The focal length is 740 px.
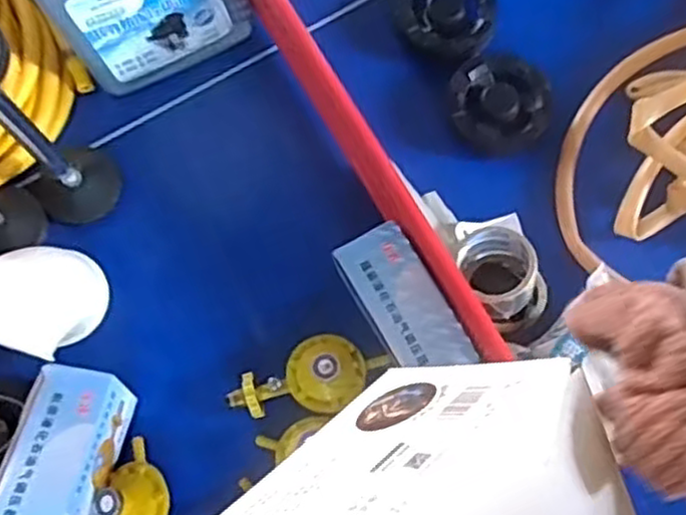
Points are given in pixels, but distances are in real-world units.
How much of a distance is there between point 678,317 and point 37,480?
25.89 inches

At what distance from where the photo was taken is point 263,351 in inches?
34.02

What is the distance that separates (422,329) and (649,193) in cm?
31.2

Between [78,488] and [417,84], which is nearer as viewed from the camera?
[78,488]

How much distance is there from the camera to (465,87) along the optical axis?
892mm

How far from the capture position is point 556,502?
0.28 meters

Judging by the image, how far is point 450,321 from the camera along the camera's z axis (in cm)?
76.9

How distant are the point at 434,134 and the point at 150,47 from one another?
0.34m

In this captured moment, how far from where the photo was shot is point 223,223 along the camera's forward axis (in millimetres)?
926

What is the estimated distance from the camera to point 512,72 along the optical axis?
0.89 m

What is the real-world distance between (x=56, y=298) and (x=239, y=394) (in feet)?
0.77

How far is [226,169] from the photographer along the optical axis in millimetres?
949

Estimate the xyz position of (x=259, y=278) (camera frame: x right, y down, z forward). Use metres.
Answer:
(-0.096, 0.028, 0.895)

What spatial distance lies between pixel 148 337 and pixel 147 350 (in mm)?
16

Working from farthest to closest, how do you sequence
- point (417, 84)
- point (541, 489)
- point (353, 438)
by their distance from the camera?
point (417, 84) → point (353, 438) → point (541, 489)

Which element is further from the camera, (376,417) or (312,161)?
(312,161)

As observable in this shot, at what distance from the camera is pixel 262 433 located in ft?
2.67

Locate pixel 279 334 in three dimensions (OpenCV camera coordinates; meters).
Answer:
(-0.071, 0.093, 0.870)

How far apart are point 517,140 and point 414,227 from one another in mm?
219

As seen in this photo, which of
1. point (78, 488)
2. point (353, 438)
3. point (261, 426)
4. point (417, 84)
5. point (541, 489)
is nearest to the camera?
point (541, 489)

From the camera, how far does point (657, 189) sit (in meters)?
0.82

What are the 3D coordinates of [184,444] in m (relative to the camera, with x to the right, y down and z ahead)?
(-0.170, 0.206, 0.814)

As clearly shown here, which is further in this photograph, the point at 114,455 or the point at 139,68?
the point at 139,68
